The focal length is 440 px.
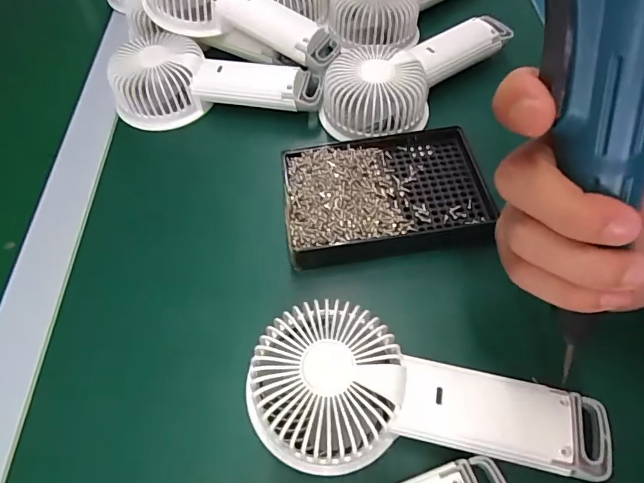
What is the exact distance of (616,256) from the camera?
166 millimetres

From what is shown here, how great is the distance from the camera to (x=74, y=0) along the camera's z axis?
3.701 ft

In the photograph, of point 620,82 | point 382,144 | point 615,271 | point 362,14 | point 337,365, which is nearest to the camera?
point 620,82

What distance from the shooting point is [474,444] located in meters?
0.215

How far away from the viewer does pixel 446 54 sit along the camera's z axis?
360 millimetres

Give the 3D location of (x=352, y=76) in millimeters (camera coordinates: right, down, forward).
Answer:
(24, -128, 341)

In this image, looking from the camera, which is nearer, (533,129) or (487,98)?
(533,129)

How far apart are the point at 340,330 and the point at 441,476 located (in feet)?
0.274

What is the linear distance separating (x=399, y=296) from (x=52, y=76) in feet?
4.361

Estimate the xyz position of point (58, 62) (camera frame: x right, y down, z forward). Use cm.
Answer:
(-73.8, -50.1, 122.8)

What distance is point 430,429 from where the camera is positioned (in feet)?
0.710

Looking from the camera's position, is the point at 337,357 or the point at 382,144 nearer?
the point at 337,357

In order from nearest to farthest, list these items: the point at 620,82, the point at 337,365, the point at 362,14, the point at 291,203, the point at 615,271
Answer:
the point at 620,82, the point at 615,271, the point at 337,365, the point at 291,203, the point at 362,14

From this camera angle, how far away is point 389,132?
348mm

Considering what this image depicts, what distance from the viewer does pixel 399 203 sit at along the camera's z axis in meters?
0.305

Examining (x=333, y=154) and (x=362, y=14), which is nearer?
(x=333, y=154)

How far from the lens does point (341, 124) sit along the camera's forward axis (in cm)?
34.7

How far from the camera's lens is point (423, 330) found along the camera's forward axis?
1.048 ft

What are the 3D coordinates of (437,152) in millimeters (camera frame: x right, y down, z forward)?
(87, -67, 329)

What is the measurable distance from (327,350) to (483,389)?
0.270ft

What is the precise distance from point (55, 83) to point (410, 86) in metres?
1.286

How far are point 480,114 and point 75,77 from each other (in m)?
1.285

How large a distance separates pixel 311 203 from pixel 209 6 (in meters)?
0.204
